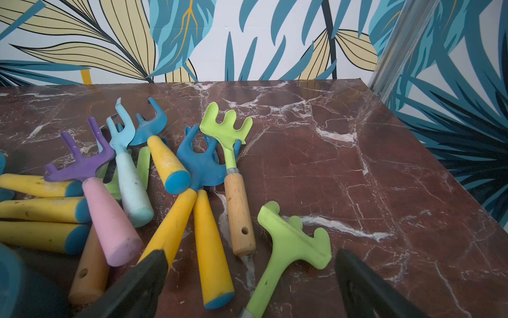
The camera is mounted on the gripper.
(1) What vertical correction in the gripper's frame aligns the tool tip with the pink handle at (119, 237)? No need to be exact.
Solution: The TCP, moving up or down in the tool frame to center on the pink handle at (119, 237), needs to go 4 cm down.
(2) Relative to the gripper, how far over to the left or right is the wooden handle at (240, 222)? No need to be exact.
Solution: The sideways correction needed to align the end effector with the wooden handle at (240, 222) is 1 cm left.
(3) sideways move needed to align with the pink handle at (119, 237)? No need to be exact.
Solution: Measured left/right from the fingertips, the pink handle at (119, 237) sits 11 cm left.
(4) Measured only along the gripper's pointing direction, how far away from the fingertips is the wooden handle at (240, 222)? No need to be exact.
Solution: The remaining forward travel before the fingers are even with the wooden handle at (240, 222) is 7 cm.
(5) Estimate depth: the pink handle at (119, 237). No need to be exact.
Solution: In camera coordinates, the pink handle at (119, 237) has a depth of 15 cm.
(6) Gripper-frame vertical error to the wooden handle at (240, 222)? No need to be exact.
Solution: The gripper's vertical error to the wooden handle at (240, 222), expressed in its own frame, is 5 cm down.
